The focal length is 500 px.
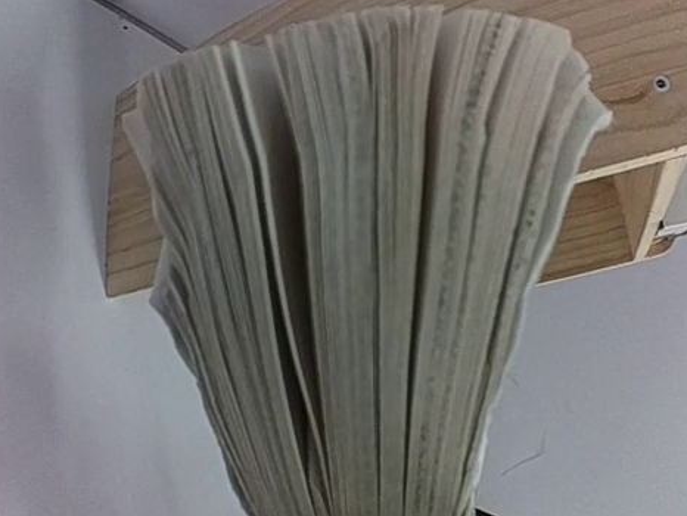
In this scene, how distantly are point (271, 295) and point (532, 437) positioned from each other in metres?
0.910

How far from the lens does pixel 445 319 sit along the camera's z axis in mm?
56

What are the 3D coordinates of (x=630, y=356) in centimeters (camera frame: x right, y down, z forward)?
(49.9, 17.9, 77.2)

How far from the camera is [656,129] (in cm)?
20.9

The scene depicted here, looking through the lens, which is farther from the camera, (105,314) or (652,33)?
(105,314)

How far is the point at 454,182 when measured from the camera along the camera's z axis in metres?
0.054

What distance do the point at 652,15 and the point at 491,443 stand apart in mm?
815

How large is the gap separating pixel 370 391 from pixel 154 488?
1.350 feet

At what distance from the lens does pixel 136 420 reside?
0.391 metres

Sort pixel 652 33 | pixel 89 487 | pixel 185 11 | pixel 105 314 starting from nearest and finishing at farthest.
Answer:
pixel 652 33 < pixel 89 487 < pixel 105 314 < pixel 185 11

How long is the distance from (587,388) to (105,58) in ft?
2.871

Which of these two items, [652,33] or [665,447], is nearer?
[652,33]

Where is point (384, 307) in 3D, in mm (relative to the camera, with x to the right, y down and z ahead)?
(5, 6, 56)

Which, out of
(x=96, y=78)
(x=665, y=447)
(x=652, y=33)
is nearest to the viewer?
(x=652, y=33)

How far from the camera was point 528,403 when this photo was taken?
84.5 centimetres

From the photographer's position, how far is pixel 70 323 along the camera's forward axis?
357 millimetres

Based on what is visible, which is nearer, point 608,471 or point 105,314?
point 105,314

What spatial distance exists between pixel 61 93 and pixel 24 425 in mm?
276

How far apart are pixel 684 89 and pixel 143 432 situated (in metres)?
0.459

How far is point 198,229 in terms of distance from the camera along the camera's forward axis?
5.9cm

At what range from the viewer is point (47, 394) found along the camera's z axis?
324 millimetres

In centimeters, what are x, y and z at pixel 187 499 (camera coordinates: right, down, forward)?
(-14.4, 22.2, 41.3)

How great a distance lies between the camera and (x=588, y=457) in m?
0.782
